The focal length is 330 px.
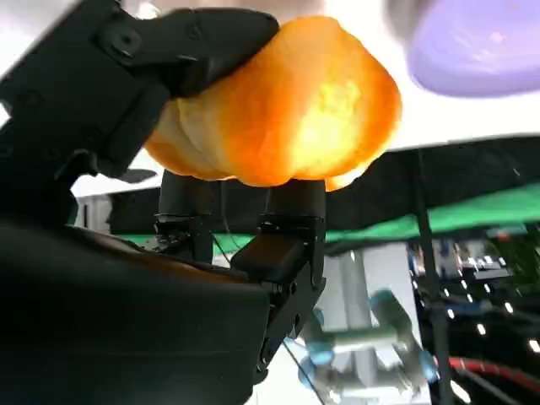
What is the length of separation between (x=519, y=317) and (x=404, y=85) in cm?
513.9

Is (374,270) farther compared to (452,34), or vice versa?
(374,270)

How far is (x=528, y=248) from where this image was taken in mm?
3343

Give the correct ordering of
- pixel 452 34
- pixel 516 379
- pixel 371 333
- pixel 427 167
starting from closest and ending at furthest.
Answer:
pixel 452 34, pixel 427 167, pixel 371 333, pixel 516 379

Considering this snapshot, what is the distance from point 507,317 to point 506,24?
17.107ft

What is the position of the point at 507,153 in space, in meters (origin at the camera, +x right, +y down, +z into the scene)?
(0.513, -0.114, 0.708)

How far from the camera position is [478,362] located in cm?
439.5

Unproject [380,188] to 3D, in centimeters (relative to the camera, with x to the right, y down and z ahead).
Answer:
(23.8, -3.7, 71.1)

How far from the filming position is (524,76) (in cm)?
21.8

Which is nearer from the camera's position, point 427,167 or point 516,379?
point 427,167

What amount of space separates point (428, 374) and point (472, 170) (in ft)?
3.313

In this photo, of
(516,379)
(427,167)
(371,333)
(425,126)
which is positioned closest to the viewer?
(425,126)

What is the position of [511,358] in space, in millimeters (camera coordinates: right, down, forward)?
(3060, 1938, 4148)

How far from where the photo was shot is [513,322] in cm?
416.5

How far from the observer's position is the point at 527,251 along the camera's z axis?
3341 millimetres

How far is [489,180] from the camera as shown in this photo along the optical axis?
707 millimetres

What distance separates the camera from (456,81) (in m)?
0.209

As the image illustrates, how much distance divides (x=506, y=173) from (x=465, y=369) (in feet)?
16.194

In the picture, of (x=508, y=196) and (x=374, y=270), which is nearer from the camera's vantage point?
(x=508, y=196)

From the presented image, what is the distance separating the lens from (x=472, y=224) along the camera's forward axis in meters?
0.775

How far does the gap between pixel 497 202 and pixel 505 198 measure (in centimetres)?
1.9

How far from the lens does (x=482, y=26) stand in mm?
178
